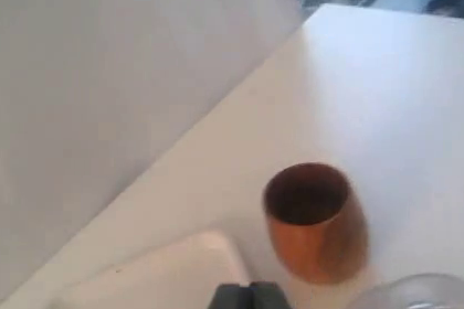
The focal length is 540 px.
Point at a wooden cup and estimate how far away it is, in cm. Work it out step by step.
Pixel: (317, 225)
Opposite edges: (296, 164), (335, 282)
Span in pixels = sqrt((335 - 296)^2 + (282 - 164)^2) = 124 px
Actual span: about 9.4 cm
Depth = focal length * actual span / span in pixels = 540 * 9.4 / 124 = 40.9 cm
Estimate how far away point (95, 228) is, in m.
0.559
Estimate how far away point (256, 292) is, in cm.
10.9
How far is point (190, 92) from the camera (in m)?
0.626
